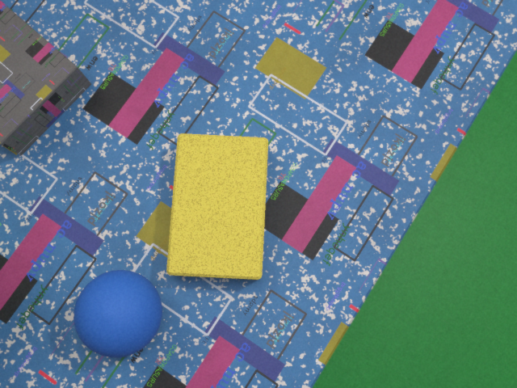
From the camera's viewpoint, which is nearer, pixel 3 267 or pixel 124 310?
pixel 124 310

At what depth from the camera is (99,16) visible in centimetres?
44.2

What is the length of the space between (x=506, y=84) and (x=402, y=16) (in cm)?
94.5

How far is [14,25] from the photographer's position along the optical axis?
40.1 centimetres

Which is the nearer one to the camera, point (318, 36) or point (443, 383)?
point (318, 36)

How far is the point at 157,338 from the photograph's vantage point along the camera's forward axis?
0.393 meters

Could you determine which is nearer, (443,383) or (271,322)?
(271,322)

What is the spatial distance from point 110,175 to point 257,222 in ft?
0.442

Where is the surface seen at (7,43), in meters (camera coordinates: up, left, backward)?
(0.122, 0.203, -0.398)

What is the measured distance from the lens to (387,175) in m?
0.417

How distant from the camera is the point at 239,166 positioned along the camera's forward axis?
39.0cm

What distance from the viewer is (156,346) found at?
39.2 cm

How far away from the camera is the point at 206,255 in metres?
0.377

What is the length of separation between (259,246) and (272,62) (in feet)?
0.549

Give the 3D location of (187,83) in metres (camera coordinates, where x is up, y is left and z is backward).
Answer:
(0.097, 0.063, -0.431)

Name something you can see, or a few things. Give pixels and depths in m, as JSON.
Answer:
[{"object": "ball", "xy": [118, 314], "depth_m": 0.335}]

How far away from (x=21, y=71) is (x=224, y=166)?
0.590ft

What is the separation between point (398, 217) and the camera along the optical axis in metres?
0.411
